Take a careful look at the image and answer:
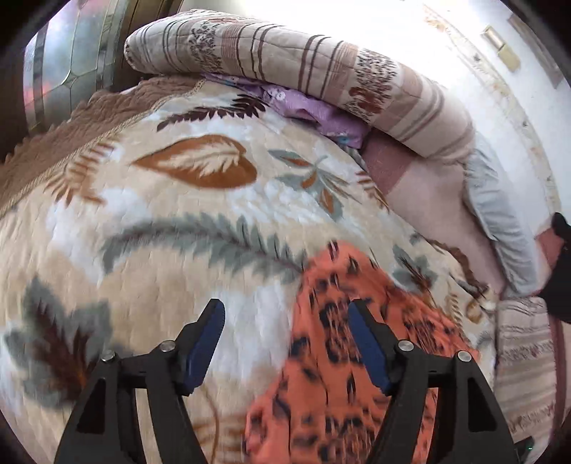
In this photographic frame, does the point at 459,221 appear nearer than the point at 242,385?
No

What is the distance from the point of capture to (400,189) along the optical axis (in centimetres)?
43.6

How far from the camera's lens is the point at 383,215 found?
1.321 ft

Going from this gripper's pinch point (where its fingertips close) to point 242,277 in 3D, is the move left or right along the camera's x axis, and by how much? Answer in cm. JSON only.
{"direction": "left", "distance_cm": 4.1}

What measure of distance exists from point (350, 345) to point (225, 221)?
18.9 cm

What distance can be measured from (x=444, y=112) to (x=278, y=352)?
0.391 meters

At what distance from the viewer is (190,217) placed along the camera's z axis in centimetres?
21.5

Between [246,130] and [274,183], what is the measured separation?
0.397ft

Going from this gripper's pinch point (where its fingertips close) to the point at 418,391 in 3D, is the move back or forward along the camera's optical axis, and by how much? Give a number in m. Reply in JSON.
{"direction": "back", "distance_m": 0.083}

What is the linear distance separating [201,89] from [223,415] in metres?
0.496

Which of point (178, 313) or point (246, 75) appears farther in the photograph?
point (246, 75)

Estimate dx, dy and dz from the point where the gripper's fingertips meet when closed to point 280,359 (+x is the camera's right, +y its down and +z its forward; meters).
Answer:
(-0.004, 0.073, 0.057)

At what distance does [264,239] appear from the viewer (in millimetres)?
244

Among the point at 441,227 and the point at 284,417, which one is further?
the point at 441,227

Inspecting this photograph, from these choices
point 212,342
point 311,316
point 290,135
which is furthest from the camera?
point 290,135

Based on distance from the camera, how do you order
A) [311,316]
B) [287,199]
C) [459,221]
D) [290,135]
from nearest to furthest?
[311,316] < [287,199] < [290,135] < [459,221]

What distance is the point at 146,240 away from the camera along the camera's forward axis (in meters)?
0.181

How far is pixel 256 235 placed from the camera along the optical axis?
24.1 cm

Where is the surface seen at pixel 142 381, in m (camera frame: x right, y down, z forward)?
(-0.053, 0.051, 0.057)

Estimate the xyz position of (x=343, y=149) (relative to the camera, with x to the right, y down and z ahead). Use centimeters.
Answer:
(12.0, -19.5, 40.4)

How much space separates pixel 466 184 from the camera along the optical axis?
363 mm

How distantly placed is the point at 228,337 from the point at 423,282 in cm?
37.8

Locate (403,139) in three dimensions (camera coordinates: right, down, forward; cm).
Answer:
(21.5, -19.1, 32.1)

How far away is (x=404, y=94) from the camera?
22.4 centimetres

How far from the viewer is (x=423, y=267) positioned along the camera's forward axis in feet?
1.278

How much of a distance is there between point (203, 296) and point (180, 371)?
126 mm

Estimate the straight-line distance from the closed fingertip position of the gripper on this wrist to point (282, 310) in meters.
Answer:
0.089
